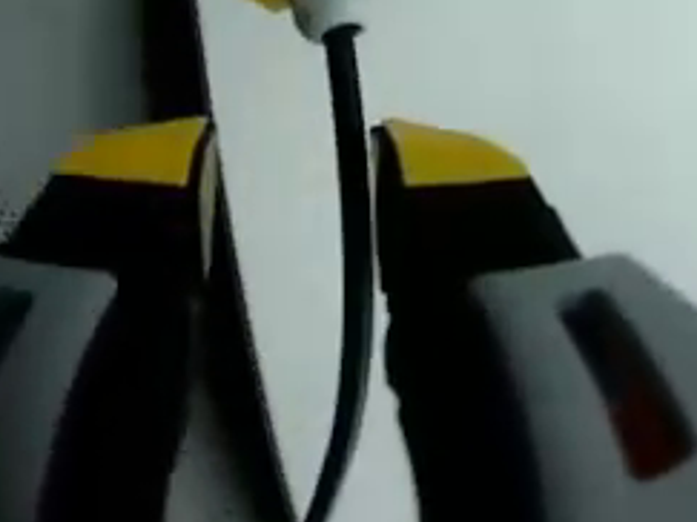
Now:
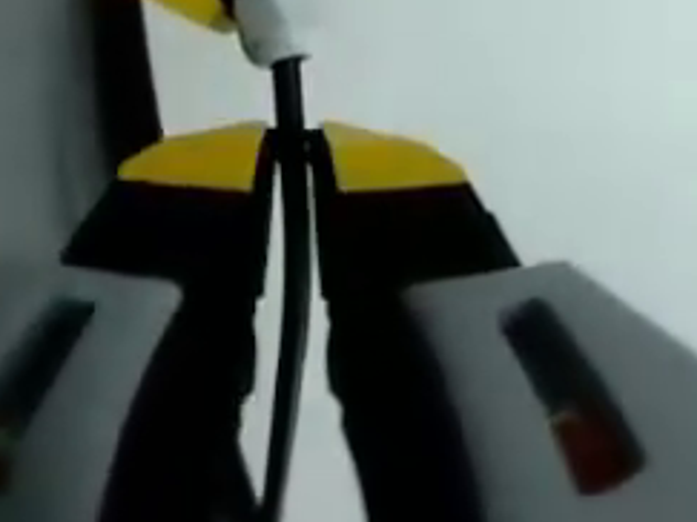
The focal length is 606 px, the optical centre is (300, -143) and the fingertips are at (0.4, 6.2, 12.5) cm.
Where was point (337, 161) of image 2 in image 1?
[403, 156]
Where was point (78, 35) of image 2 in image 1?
[126, 12]
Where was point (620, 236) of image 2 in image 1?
[664, 232]
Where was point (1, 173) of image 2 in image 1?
[43, 153]
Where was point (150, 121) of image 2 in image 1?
[198, 98]
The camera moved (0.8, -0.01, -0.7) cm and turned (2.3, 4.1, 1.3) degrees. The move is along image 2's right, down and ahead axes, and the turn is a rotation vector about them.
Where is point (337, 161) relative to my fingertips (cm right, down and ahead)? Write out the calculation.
In image 1: (403, 156)
Lens distortion: too large to triangulate
Depth ~ 9.3 cm
Right of the camera ~ 0.6 cm
Down from the camera ~ 5.2 cm
Offset = (right, down, depth) - fingertips = (0.6, 5.2, 9.3) - (0.4, 6.2, 12.5) = (0.2, -1.0, -3.2) cm
If I closed now, would that point be between the fingertips? maybe
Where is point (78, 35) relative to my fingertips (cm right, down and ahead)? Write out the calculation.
In image 1: (126, 12)
Lens distortion: too large to triangulate
Depth ~ 25.5 cm
Right of the camera ~ -10.1 cm
Down from the camera ~ 8.1 cm
Offset = (right, down, depth) - fingertips = (-10.1, 8.1, 25.5) - (0.4, 6.2, 12.5) = (-10.5, 1.9, 13.0) cm
If I closed now, would that point be between the fingertips? no
